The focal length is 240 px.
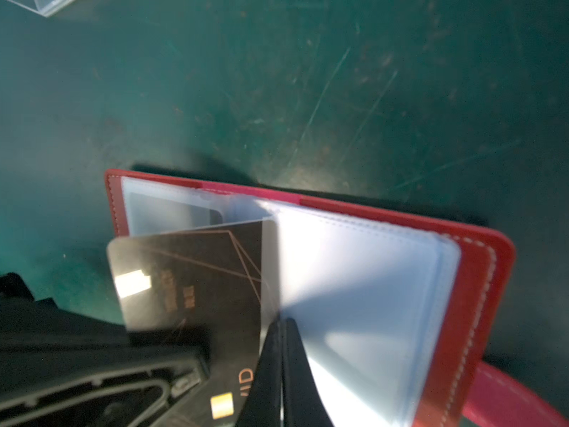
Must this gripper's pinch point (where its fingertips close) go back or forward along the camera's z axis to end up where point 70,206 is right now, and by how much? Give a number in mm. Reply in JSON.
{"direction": "forward", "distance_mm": 58}

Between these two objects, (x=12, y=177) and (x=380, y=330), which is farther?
(x=12, y=177)

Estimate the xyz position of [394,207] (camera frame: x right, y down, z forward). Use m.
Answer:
(0.035, -0.002, 0.077)

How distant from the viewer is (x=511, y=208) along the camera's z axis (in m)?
0.07

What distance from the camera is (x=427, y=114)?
0.07 metres

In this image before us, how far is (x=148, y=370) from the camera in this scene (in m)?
0.09

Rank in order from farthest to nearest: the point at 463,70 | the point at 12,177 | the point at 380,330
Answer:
1. the point at 12,177
2. the point at 380,330
3. the point at 463,70

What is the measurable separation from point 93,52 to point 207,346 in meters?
0.14

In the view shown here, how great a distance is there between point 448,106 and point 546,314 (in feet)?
0.20

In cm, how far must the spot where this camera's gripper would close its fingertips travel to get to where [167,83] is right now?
10.9

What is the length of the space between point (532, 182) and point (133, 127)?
149mm

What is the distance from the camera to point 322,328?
0.306 feet

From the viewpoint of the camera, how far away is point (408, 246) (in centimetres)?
7.3

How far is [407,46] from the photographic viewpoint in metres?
0.07

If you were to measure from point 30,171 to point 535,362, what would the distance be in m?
0.28

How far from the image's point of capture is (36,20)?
4.71 inches

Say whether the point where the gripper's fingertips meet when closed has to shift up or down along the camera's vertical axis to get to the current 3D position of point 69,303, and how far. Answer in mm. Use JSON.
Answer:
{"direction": "down", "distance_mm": 24}

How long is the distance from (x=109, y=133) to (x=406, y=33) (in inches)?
5.38

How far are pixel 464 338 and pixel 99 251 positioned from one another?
0.20 m

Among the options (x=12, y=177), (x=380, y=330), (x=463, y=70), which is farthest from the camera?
(x=12, y=177)

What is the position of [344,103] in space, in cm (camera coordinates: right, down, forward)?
(1.8, -3.2, 7.4)

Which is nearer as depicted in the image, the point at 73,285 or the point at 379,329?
the point at 379,329

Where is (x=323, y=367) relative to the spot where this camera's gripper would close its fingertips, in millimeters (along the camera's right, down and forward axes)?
(19, 9, 1)

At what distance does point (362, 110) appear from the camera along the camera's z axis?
0.07m

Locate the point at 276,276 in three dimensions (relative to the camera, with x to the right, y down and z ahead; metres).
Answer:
(-0.003, 0.023, 0.095)

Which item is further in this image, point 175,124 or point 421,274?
point 175,124

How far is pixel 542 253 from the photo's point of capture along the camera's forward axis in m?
0.07
